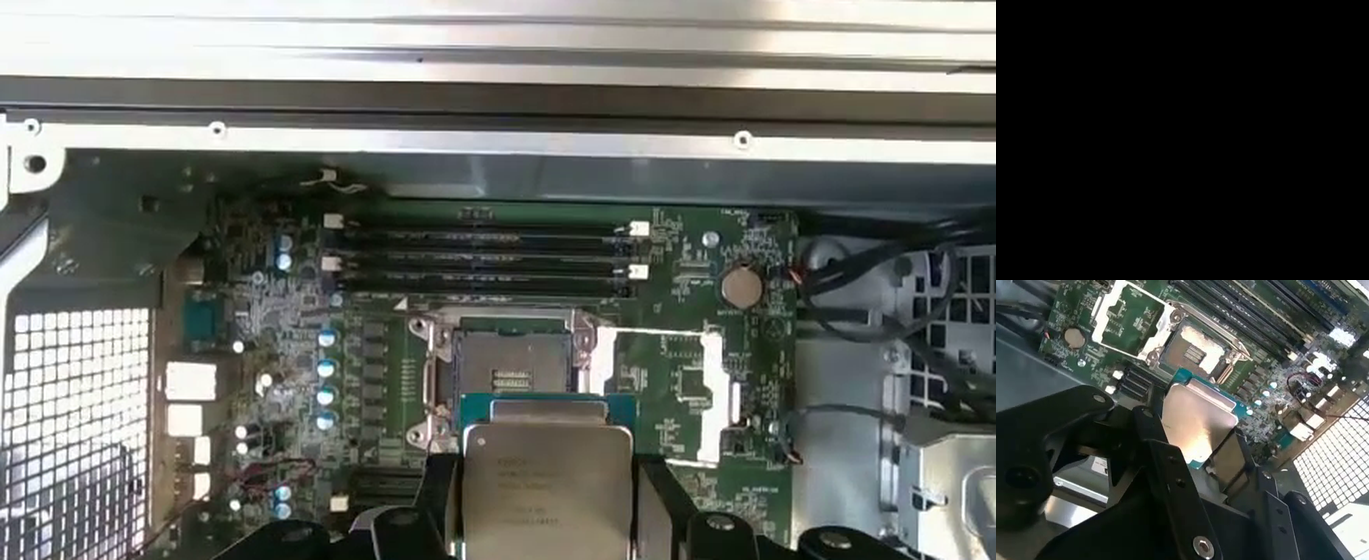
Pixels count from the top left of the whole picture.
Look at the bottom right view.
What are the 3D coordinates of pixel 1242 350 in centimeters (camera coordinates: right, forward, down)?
(6.4, 28.2, -7.3)

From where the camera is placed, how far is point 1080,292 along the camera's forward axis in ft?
0.855

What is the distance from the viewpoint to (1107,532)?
0.064 m

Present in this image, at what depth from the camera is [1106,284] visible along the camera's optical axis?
0.800ft

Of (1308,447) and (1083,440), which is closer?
(1083,440)

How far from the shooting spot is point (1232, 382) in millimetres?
302

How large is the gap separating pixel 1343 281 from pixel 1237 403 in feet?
0.420

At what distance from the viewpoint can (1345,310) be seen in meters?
0.260

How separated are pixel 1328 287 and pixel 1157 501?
0.268 m

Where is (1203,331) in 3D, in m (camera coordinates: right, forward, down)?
(0.021, 0.273, -0.090)

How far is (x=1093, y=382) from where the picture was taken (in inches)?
12.14

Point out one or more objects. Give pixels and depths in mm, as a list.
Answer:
- cpu (1198,423): 140 mm

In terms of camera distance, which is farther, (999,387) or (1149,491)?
(999,387)

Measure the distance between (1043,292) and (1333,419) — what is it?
1.100ft

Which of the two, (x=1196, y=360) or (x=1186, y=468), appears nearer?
(x=1186, y=468)

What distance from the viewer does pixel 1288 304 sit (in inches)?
10.14

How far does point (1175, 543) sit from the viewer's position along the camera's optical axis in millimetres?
60
